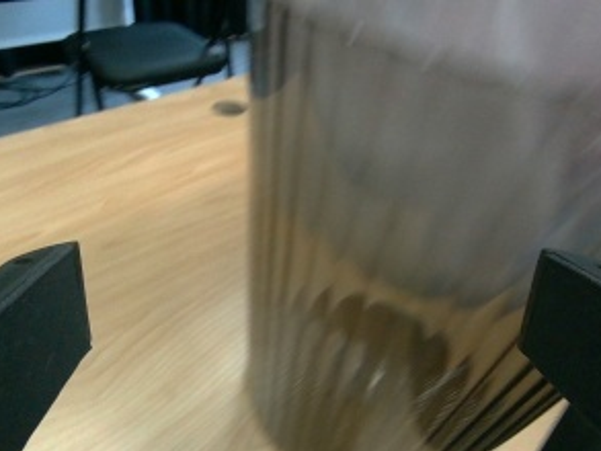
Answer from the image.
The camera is 28.3 centimeters above the work surface.
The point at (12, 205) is 0.0 centimeters above the work surface.
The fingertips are 20.3 centimeters off the work surface.
